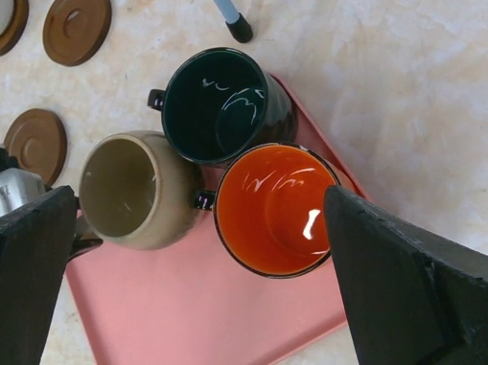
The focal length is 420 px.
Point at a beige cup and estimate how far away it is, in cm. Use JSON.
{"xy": [140, 182], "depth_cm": 37.7}
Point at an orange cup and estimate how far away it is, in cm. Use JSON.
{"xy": [265, 202], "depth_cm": 34.1}
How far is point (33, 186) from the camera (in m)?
0.231
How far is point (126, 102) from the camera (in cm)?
46.4
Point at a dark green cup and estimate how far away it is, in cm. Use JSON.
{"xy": [225, 105], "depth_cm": 38.3}
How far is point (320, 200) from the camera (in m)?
0.333
